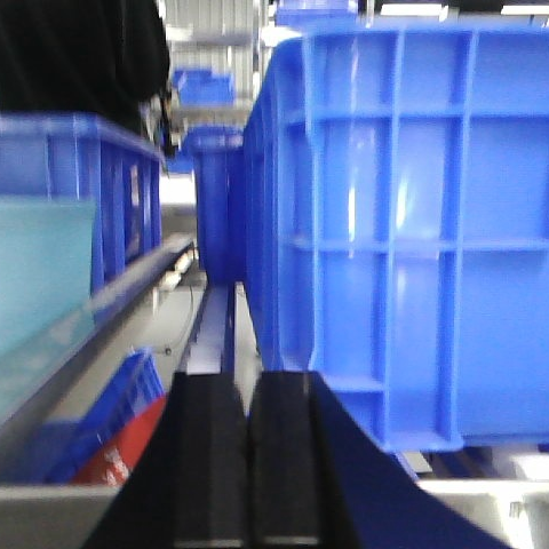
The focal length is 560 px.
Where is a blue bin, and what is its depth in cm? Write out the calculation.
Location: (430, 269)
Endpoints: (427, 25), (427, 450)
Apparent size = 450 − 25 = 425 px
Physical size ≈ 17.3 cm
Distance = focal length × physical size / apparent size = 560 × 17.3 / 425 = 22.8 cm
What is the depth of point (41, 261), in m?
0.39
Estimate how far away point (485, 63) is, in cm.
22.2
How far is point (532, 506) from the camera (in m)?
0.20
